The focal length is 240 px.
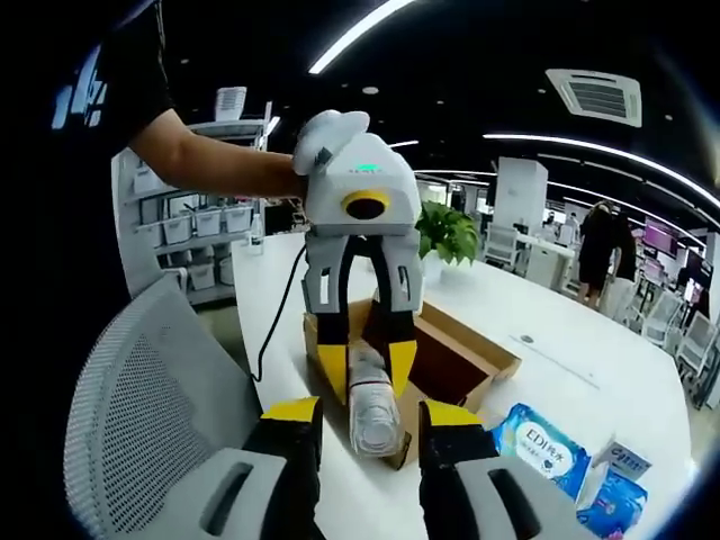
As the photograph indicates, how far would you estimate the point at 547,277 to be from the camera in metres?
2.507

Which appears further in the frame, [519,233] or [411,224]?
[519,233]

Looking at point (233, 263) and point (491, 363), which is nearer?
point (491, 363)

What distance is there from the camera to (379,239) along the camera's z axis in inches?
6.97

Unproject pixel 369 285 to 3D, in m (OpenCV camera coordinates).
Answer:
(-0.002, -0.015, 0.804)

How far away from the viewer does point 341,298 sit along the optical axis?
17.4cm

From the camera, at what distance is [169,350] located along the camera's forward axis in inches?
7.04

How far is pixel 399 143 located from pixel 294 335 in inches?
225.79

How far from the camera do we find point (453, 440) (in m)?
0.067

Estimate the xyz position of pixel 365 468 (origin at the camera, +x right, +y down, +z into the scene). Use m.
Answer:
(-0.007, 0.222, 0.235)

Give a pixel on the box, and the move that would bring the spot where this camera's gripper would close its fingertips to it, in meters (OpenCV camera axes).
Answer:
[433, 349], offset (0.091, 0.041, 0.238)

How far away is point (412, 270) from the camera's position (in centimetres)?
17.5

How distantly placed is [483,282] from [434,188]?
18.092 feet

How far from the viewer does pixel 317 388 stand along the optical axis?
364 millimetres

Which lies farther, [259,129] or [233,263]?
[259,129]

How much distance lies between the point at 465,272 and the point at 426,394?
2.576ft

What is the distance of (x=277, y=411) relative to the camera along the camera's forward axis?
82 mm

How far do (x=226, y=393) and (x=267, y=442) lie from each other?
0.892 ft
